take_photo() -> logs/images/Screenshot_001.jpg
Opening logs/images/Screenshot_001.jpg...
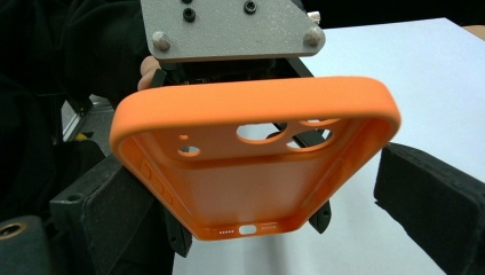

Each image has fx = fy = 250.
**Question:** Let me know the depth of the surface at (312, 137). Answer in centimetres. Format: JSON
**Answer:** {"answer_cm": 14.9}

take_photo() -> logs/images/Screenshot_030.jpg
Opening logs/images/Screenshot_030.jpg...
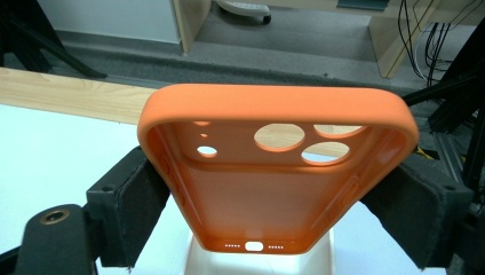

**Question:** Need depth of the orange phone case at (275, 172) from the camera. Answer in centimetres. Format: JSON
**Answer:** {"answer_cm": 8.8}

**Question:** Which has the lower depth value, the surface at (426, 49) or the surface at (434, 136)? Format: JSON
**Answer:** {"answer": "surface at (434, 136)"}

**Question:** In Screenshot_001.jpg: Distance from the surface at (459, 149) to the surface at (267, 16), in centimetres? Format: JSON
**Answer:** {"answer_cm": 30.1}

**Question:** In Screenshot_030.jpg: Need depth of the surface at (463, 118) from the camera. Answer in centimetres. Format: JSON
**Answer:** {"answer_cm": 108.3}

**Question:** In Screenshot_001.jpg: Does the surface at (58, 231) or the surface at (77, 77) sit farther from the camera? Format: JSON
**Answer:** {"answer": "surface at (77, 77)"}

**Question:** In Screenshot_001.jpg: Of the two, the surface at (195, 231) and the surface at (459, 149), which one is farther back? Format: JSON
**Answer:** {"answer": "surface at (459, 149)"}

